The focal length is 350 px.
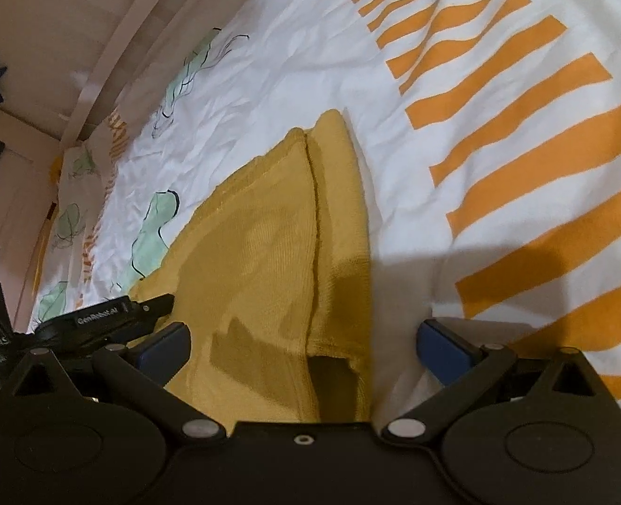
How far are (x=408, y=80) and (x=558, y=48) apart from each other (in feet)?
0.29

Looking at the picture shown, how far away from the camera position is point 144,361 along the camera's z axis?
0.309 ft

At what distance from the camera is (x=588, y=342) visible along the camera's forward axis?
80 mm

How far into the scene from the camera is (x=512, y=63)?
0.13m

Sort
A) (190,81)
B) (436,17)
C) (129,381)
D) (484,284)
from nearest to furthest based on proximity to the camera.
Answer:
(129,381) → (484,284) → (436,17) → (190,81)

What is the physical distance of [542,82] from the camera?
11.2 cm

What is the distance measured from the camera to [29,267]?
994 millimetres

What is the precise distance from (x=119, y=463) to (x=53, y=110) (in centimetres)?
159.7

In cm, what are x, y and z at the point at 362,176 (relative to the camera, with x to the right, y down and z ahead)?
(2.7, -3.9, 17.9)

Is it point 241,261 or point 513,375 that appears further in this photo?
point 241,261

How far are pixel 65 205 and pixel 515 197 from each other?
1.22 metres

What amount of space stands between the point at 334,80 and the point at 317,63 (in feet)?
0.13

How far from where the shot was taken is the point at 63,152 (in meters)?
1.14

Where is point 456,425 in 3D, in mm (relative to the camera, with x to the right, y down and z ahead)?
(27, 32, 56)

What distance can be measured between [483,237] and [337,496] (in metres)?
0.11

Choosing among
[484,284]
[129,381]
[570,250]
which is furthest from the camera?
[484,284]

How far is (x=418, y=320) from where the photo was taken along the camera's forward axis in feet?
0.43

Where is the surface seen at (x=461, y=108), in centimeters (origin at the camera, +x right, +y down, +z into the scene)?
(7.2, -6.8, 14.5)

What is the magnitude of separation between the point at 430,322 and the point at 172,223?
28.0 centimetres

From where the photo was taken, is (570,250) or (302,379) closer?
(570,250)

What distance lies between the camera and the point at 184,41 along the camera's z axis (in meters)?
0.78

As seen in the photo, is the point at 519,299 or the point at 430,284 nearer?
the point at 519,299

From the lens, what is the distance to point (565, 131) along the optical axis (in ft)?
0.33
